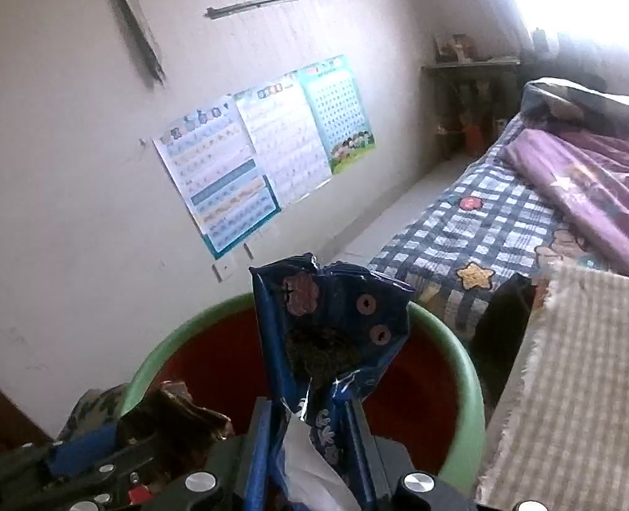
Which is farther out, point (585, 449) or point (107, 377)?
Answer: point (107, 377)
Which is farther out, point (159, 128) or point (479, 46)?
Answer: point (479, 46)
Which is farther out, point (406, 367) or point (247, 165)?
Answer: point (247, 165)
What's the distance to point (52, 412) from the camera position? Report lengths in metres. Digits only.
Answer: 1.07
